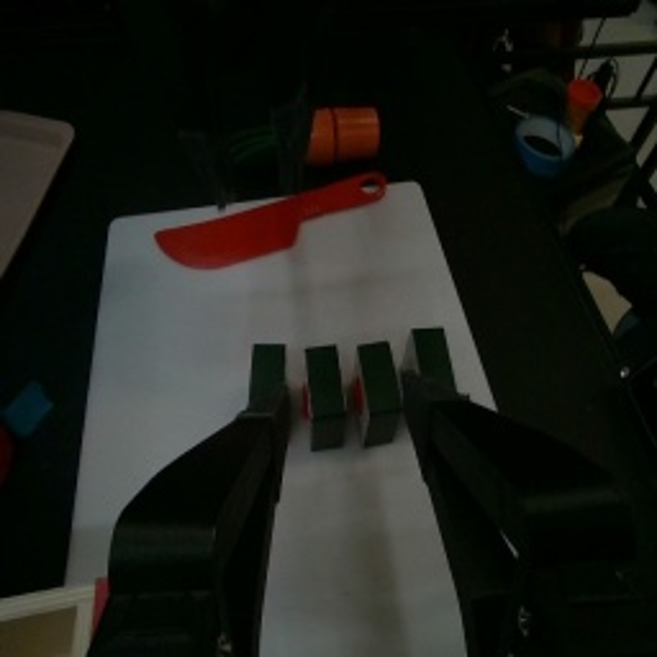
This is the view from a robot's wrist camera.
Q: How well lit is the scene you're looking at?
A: It is dimly lit, with much of the surroundings lost in darkness.
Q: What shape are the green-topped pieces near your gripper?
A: Rectangular blocks
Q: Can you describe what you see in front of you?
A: I see my black gripper over a white board holding a red plastic knife and a row of four green-topped blocks, with an orange object beyond the board on a dark surface.
Q: depth of the red knife seen at (260, 234)
A: ~0.308 meters.
Q: Estimate, in the real 3D scene, the distance from the spot seen at (378, 386) to the white cutting board seen at (183, 337).
A: ~0.138 meters.
